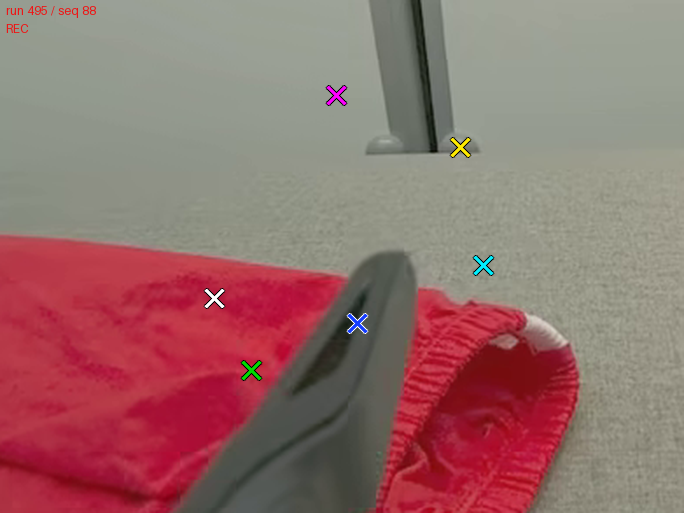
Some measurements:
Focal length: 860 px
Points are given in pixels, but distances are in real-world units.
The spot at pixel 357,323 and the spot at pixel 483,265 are 27.9 cm apart.
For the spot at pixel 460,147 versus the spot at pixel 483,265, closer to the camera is the spot at pixel 483,265.
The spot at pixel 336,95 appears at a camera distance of 82.7 cm.
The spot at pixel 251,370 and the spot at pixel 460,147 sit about 57.8 cm from each other.
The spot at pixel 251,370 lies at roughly 27.5 cm from the camera.
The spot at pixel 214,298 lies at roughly 32.3 cm from the camera.
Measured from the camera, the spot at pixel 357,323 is 9.7 cm away.
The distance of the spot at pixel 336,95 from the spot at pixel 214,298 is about 53.2 cm.
